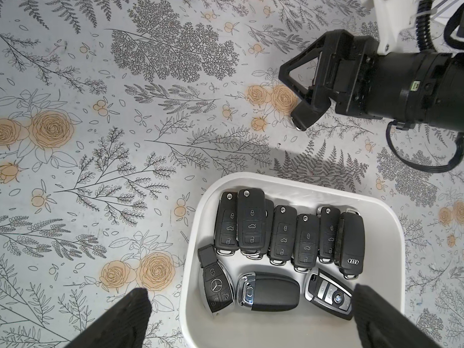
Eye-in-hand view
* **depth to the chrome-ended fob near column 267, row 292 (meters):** 0.251
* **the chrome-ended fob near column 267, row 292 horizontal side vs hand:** right
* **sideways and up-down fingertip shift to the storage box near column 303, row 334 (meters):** right by 0.065, down by 0.177
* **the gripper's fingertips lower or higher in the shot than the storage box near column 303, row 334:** higher
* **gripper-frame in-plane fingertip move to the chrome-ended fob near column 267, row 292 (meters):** right by 0.024, down by 0.141
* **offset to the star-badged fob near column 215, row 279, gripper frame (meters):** left by 0.035, down by 0.117, forward by 0.101
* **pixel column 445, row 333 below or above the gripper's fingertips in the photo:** below
